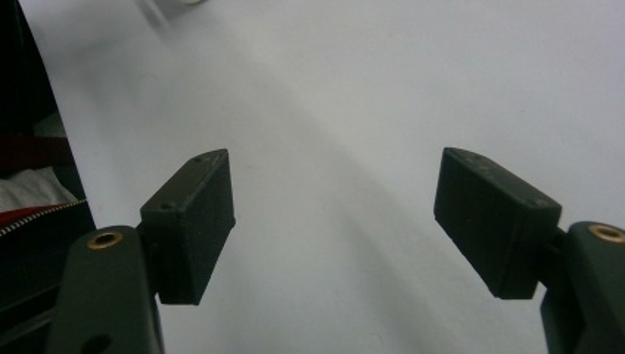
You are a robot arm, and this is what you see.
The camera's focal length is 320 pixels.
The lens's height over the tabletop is 6.5 in.
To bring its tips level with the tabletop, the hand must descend 2.6 in.
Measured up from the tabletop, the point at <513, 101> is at 0.0 in.
